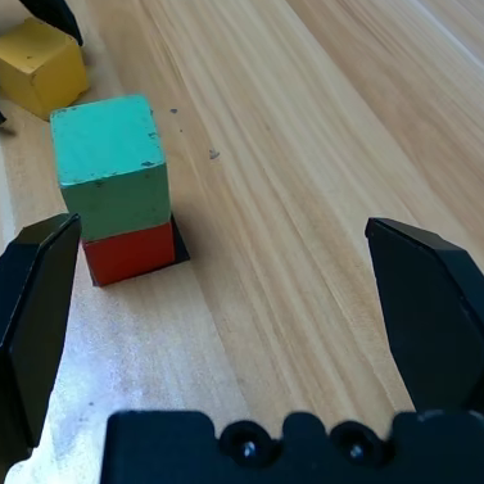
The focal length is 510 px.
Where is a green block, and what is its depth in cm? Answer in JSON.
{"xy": [113, 180], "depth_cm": 18.9}
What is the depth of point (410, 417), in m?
0.062
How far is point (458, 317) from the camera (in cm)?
8.9
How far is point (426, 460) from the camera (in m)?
0.058
